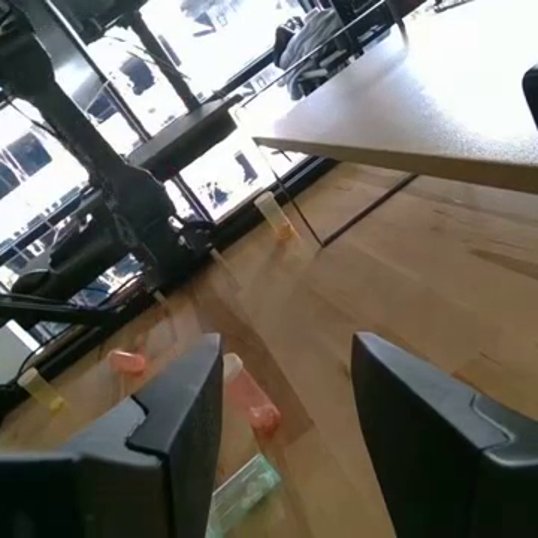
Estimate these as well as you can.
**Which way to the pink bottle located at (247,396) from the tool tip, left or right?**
Left

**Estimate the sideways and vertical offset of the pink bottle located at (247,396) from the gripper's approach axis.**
Left by 0.013 metres and down by 0.187 metres

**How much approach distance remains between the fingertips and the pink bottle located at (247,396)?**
Approximately 0.250 metres

